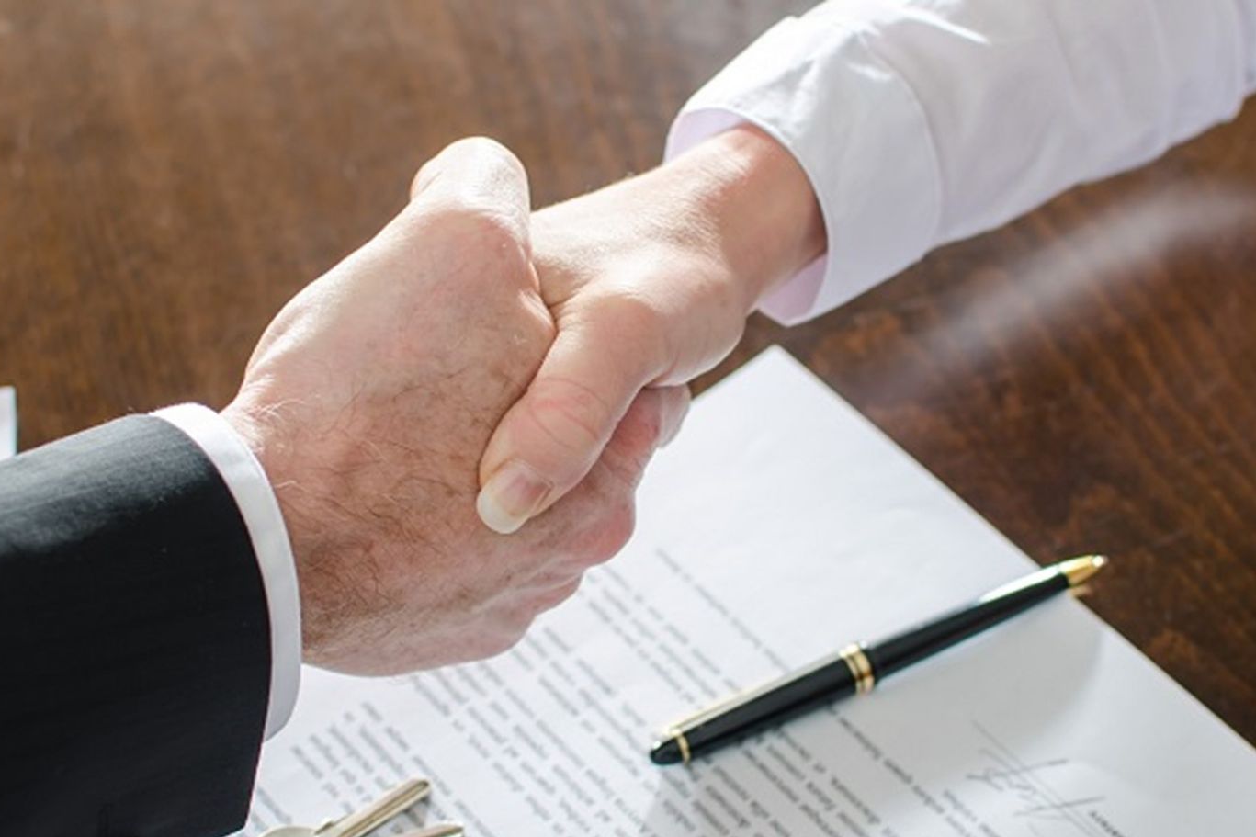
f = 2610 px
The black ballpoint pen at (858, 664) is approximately 0.013 m in width.
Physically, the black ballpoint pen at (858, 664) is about 0.137 m in length.
